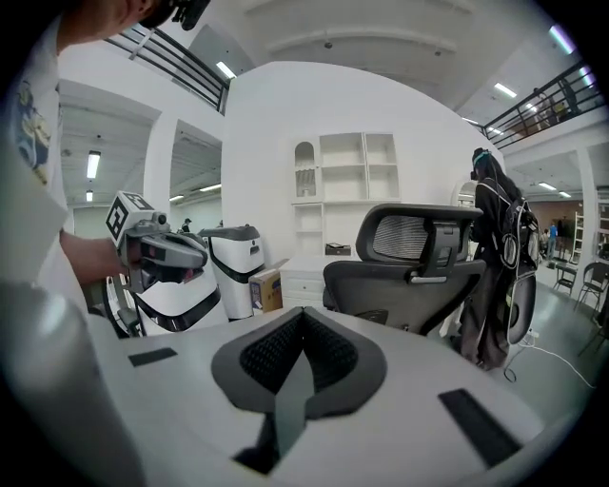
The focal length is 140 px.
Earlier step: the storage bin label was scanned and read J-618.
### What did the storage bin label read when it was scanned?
J-618

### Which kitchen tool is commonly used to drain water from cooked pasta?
A colander

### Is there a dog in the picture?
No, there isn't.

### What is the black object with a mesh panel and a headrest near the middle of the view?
It is an office chair.

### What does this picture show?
A fisheye view from a gripper shows a large white indoor space with a black office chair, white shelving, white machines, a person holding a gripper device on the left and a dark-clothed figure wearing a backpack on the right.

### How far back is the spot at pixel [267, 202] relative to the spot at pixel [358, 175], as seen by the camera? Answer in millimetres. Number only.
249

### Tell me the distance between the chair at [419, 264] and the spot at pixel [267, 202]. Answer in millimetres. Number only.
1534

### What's the distance from my viewpoint to the chair at [419, 264]? Answer in millimetres. Number only.
277

